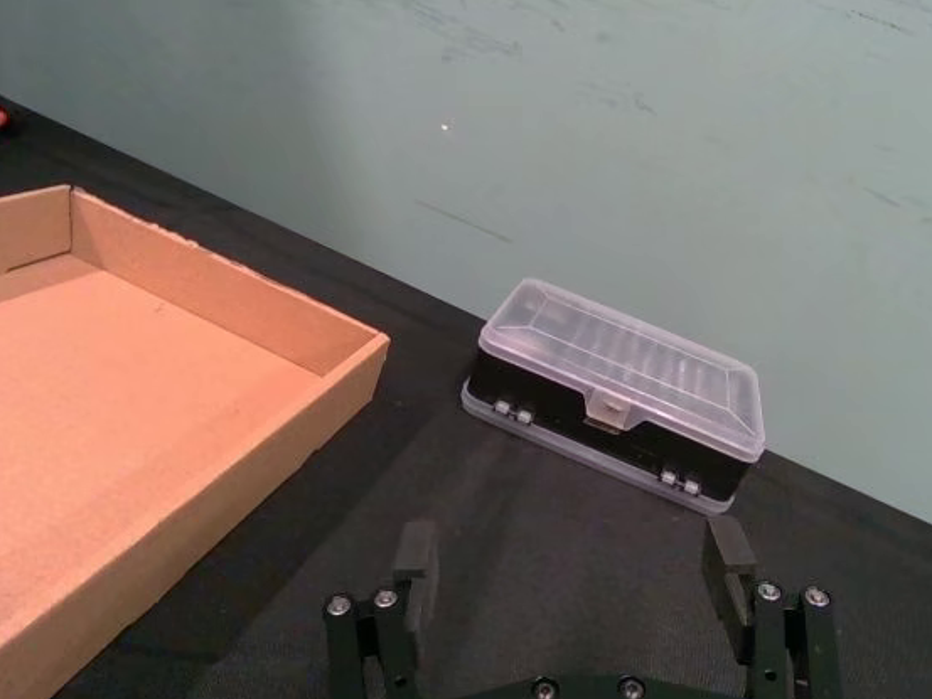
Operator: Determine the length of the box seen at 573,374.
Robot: Maybe 15.0 cm.
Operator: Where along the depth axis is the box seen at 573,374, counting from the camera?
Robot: Estimated at 33.3 cm.
